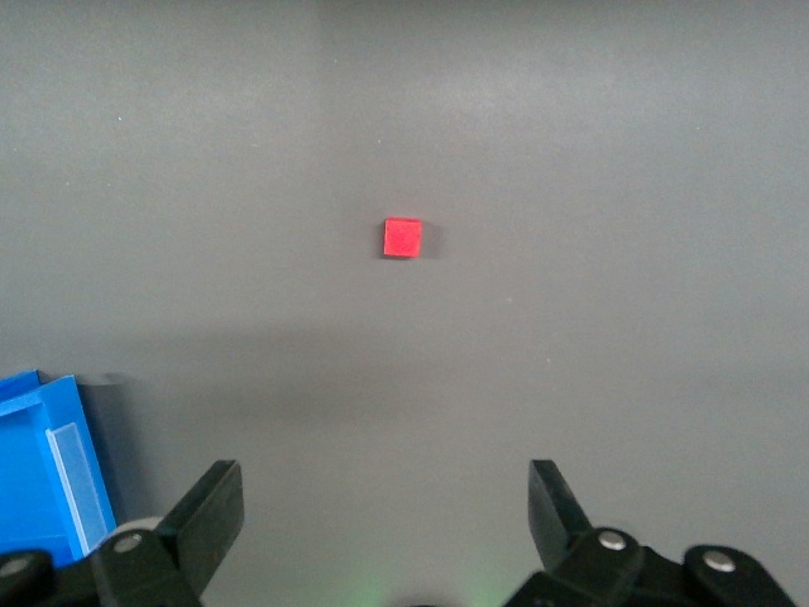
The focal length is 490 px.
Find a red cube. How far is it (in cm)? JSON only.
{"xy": [401, 239], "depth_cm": 51.8}
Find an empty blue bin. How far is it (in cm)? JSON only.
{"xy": [43, 460], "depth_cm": 56.9}
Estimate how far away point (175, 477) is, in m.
0.609
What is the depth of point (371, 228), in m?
0.533
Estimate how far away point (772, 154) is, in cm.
51.4
